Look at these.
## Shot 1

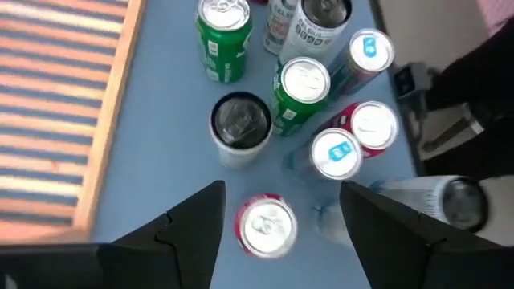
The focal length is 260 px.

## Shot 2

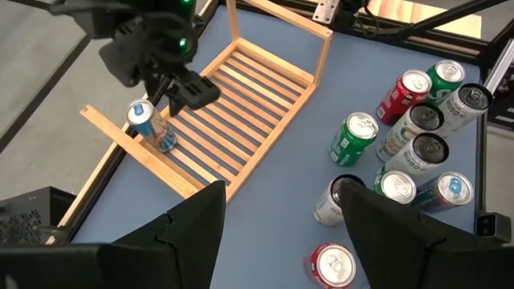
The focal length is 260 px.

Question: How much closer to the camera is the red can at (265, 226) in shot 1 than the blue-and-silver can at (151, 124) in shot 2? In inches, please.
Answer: 8.7 inches

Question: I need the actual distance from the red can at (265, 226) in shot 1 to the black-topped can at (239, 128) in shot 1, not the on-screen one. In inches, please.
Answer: Around 3.7 inches

